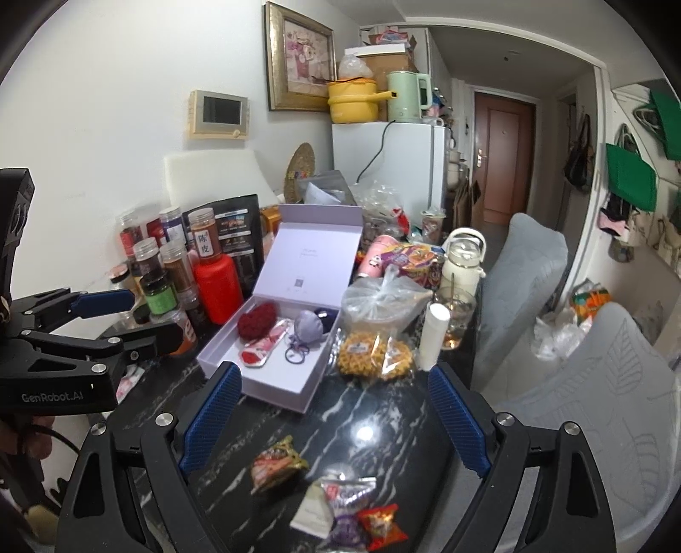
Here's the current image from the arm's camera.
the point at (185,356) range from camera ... 20.0 inches.
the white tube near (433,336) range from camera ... 16.6 inches.
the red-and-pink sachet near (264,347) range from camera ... 20.3 inches.
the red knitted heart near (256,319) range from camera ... 20.8 inches.
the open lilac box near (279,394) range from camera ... 15.4 inches.
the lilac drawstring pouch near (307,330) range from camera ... 20.0 inches.
